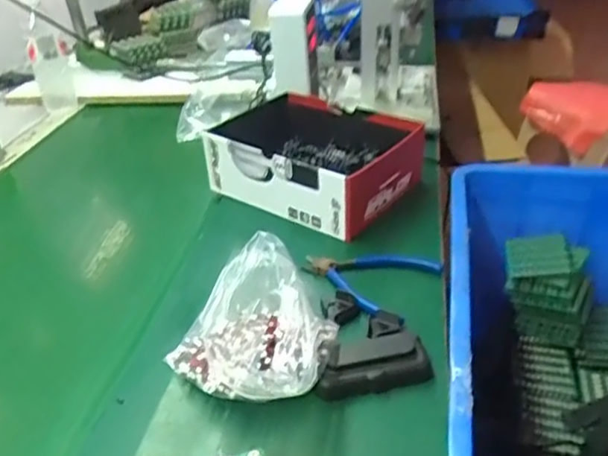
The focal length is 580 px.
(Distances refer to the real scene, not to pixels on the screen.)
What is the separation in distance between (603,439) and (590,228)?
29.1 cm

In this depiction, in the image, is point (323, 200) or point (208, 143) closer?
point (323, 200)

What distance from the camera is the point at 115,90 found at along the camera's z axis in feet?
4.377

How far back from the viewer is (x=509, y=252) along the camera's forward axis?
86.4cm

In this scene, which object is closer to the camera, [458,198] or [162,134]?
[458,198]

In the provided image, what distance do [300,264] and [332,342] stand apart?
18.8 cm

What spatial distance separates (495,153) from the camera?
1.825 metres

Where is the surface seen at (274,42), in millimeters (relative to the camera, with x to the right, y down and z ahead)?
(-46, -289, 904)

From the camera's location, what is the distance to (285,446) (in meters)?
0.490

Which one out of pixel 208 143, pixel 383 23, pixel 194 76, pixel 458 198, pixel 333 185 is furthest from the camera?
pixel 194 76

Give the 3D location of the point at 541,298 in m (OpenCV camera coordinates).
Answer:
(0.328, 0.097, 0.805)

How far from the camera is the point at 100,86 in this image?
1.339 m

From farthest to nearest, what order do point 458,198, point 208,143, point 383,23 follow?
point 383,23, point 458,198, point 208,143

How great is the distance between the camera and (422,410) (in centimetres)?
52.5

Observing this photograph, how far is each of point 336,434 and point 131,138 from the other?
3.262ft

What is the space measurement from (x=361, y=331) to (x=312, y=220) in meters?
0.203

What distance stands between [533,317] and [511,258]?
9.0 centimetres

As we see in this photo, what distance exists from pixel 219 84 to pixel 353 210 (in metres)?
0.579

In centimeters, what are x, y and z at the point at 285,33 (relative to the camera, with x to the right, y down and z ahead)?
(-2.9, -29.6, 88.8)

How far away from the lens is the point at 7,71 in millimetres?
1354

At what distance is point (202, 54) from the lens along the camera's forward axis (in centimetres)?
132.0

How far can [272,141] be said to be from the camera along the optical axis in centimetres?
98.1

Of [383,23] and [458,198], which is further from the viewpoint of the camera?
[383,23]
